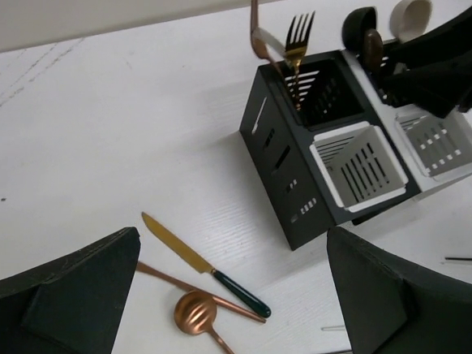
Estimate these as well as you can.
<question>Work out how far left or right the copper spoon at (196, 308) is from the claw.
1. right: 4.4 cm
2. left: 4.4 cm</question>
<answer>2.</answer>
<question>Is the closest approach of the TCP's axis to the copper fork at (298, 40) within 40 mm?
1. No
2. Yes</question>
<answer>1.</answer>
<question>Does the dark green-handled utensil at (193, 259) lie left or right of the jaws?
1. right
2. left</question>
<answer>2.</answer>
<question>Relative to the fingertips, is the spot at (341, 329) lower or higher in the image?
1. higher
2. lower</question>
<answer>2.</answer>
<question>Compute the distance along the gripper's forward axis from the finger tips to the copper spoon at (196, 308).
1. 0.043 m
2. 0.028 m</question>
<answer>1.</answer>
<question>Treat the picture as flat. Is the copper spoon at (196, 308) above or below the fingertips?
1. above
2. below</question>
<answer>2.</answer>
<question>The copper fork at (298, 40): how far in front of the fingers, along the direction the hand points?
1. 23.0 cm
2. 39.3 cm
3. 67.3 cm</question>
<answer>1.</answer>
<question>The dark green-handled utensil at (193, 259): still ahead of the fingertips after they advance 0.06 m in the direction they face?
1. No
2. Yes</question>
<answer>2.</answer>
